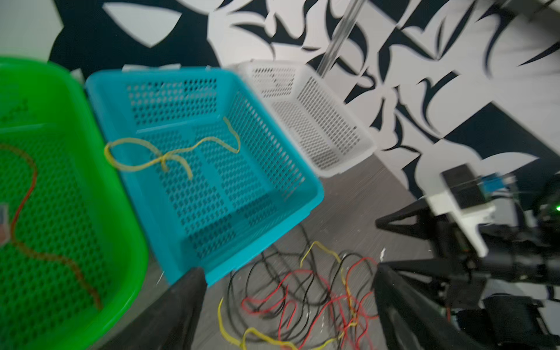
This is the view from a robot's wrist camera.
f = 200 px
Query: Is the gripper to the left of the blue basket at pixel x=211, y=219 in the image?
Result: nope
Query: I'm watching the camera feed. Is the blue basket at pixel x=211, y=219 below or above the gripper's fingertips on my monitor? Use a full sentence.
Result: In the image, the blue basket at pixel x=211, y=219 is above the gripper's fingertips.
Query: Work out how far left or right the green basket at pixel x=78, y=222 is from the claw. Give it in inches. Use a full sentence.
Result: Measured left/right from the fingertips, the green basket at pixel x=78, y=222 sits 11.4 inches left.
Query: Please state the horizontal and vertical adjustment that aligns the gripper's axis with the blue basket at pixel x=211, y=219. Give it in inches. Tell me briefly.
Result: The gripper should go 5.2 inches left and 5.7 inches down.
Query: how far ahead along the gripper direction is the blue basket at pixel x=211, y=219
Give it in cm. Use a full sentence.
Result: Measured along the approach axis, the fingertips are short of the blue basket at pixel x=211, y=219 by 21.1 centimetres.
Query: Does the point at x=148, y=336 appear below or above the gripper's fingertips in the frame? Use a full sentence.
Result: In the frame, the point at x=148, y=336 is below the gripper's fingertips.
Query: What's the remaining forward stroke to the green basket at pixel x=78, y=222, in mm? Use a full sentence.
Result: Counting only the direction the gripper points, the green basket at pixel x=78, y=222 is ahead of the jaw tips by 150 millimetres.
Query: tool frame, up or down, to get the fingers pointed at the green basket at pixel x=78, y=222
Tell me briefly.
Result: You'd move down.
